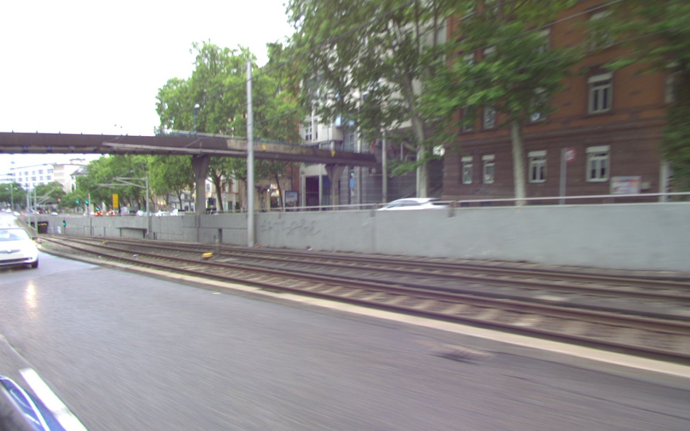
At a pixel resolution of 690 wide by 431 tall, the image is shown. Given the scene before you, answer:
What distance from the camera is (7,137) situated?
20.0m

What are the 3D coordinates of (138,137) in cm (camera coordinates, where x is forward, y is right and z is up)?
(2379, -1242, 456)

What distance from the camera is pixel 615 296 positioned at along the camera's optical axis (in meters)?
7.17

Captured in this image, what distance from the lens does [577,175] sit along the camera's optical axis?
22.9m

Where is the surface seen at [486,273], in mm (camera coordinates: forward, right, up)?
(10400, 3755, -1499)

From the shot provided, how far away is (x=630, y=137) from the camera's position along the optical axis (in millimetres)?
20735

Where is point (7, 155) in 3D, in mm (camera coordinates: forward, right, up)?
(20431, -17420, 3017)

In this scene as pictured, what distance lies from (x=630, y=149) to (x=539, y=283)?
1638 centimetres

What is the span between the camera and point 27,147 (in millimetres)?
20376

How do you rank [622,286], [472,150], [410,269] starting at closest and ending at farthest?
[622,286], [410,269], [472,150]

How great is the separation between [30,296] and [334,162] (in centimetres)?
2597

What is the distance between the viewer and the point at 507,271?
10.0m

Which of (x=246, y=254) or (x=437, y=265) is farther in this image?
(x=246, y=254)

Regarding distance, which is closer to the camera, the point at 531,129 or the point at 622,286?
the point at 622,286

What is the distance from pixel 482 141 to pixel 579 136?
6.37 m

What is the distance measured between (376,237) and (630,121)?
626 inches

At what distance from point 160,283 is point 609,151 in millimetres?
23078

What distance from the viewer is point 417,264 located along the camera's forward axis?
12.9 m

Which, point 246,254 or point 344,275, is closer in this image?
point 344,275

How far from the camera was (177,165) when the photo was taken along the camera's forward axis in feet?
169

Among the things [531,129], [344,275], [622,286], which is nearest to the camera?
[622,286]

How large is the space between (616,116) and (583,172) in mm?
3271

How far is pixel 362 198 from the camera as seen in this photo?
40.1 metres
